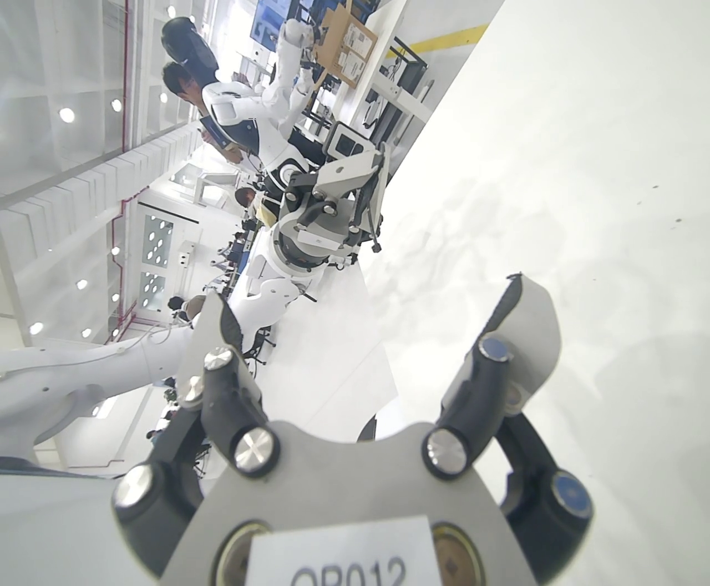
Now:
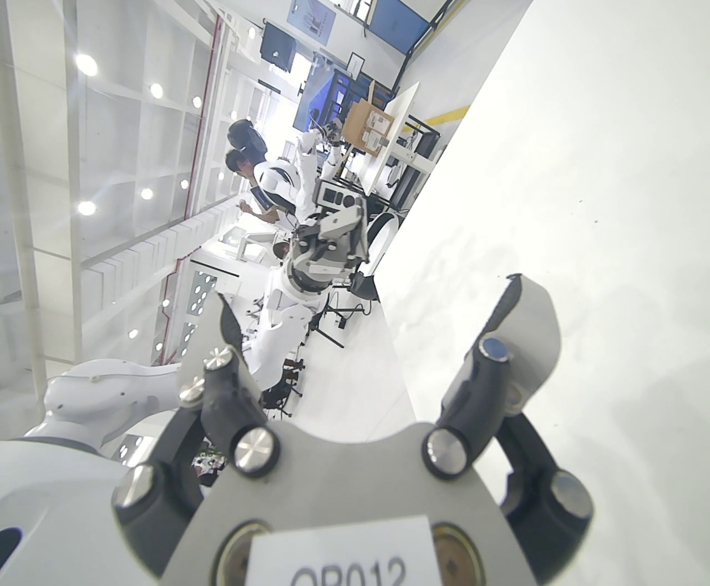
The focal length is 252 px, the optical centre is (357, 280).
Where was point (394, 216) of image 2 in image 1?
hidden
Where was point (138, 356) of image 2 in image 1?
[92, 308]
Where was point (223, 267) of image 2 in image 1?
[179, 211]
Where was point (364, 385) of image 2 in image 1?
[335, 337]
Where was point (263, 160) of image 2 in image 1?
[213, 80]
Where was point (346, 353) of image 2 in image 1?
[320, 307]
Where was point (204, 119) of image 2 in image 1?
[132, 14]
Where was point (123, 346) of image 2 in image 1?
[73, 298]
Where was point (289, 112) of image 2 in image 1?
[246, 16]
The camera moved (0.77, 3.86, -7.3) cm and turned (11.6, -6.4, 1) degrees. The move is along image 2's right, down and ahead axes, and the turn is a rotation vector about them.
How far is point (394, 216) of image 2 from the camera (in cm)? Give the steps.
In image 1: hidden, so can't triangulate
Estimated depth ≈ 197.1 cm
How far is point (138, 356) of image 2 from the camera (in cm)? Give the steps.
In image 1: (92, 308)
Lens distortion: too large to triangulate
Estimated depth ≈ 471.1 cm
